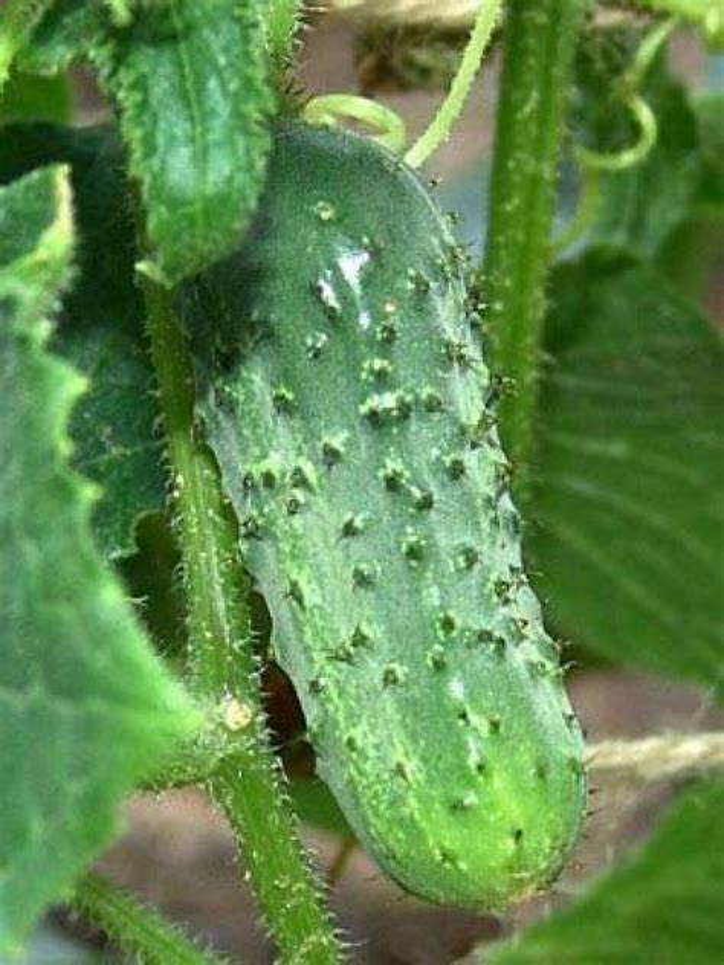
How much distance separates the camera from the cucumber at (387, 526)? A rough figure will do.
418 millimeters
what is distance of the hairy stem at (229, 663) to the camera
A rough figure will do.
439 millimeters
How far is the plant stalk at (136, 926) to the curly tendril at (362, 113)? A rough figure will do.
123 millimeters
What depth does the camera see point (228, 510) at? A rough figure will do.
442 millimeters
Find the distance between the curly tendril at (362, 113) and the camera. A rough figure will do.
471 millimeters
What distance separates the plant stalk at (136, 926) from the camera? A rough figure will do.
439 millimeters
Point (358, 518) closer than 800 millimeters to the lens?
yes
